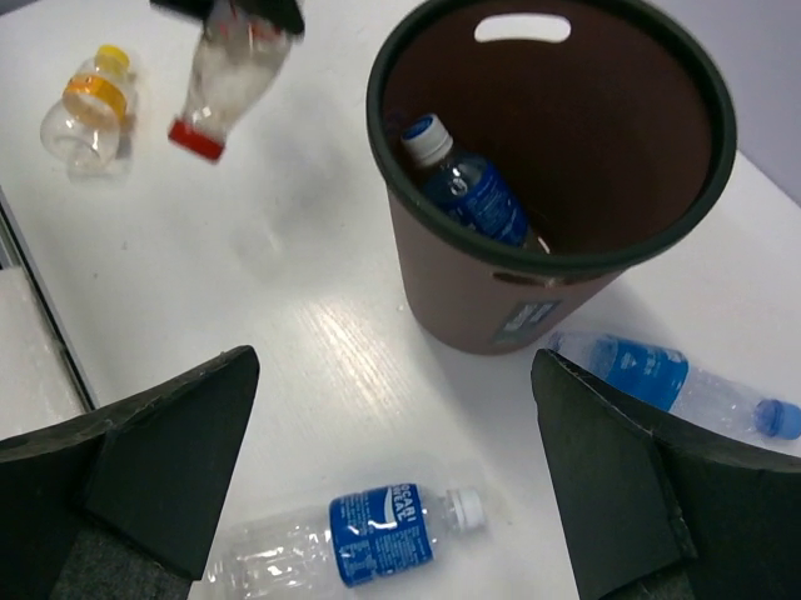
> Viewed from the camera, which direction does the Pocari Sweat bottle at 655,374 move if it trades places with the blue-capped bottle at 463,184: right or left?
Left
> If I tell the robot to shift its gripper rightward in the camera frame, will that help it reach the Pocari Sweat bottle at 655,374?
Yes
